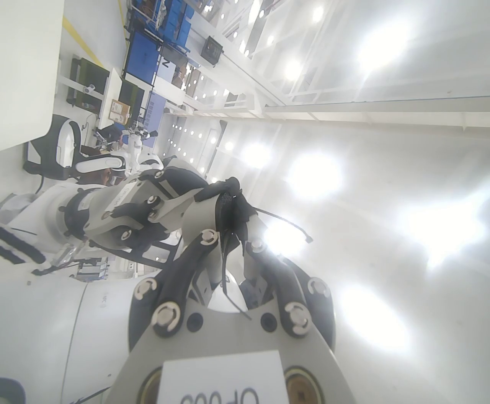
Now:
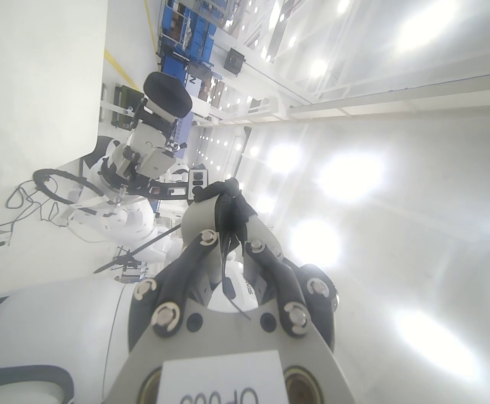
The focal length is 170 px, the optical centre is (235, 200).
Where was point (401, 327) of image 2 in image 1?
[349, 309]
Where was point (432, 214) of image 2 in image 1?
[378, 213]
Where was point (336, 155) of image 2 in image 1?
[305, 157]
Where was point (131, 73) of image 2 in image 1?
[92, 45]
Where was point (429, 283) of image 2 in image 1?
[372, 271]
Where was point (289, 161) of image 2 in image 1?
[262, 159]
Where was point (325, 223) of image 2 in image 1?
[292, 219]
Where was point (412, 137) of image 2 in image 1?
[367, 145]
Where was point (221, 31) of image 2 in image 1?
[199, 16]
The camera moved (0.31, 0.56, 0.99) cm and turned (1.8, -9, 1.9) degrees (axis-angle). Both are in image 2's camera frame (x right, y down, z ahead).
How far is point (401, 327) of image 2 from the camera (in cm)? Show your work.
In image 1: (349, 309)
Lens distortion: small
With the camera's turn undone = (349, 309) rotated by (-1.8, 9, -1.9) degrees = (401, 327)
Disparity in x = 401 - 401 = 0 px, too small to triangulate
Estimated depth ~ 158.4 cm
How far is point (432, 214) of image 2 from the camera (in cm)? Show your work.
In image 1: (378, 213)
Lens distortion: small
With the camera's turn undone = (378, 213) rotated by (-1.8, 9, -1.9) degrees = (432, 215)
Disparity in y = 215 - 214 = 1 px, too small to triangulate
Estimated depth ~ 164.2 cm
